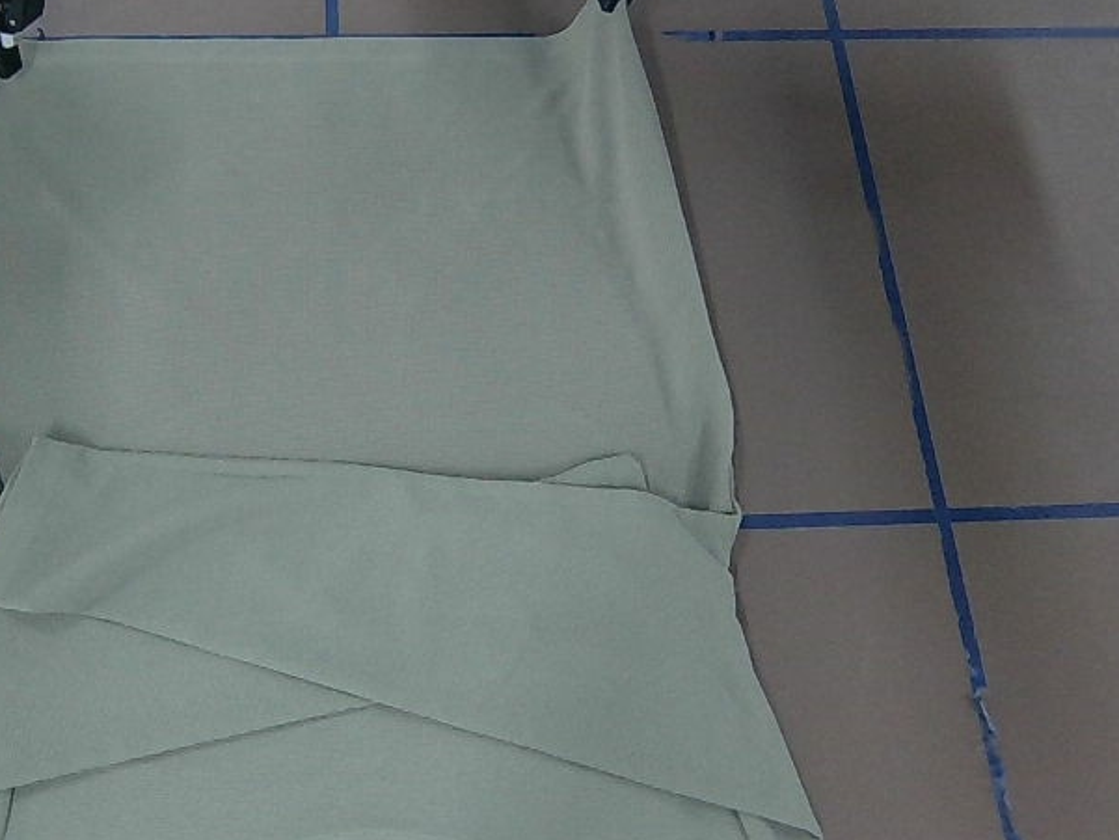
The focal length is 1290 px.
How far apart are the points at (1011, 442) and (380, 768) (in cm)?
48.3
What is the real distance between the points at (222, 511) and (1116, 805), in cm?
58.0
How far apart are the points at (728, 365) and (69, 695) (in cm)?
48.0
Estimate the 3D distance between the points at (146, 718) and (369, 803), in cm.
14.4
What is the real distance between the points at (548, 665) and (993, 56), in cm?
61.2
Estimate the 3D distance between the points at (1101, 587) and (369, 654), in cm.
48.1
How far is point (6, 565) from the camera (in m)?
0.788
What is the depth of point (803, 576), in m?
0.836
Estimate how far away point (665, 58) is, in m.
0.998
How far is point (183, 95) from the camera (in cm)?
96.7
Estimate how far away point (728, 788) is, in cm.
76.1
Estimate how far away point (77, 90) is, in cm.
96.2
